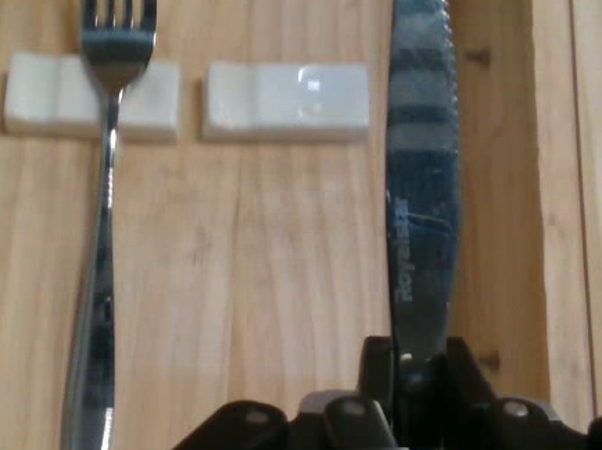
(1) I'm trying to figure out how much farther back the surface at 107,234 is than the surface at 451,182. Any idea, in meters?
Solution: Approximately 0.171 metres.
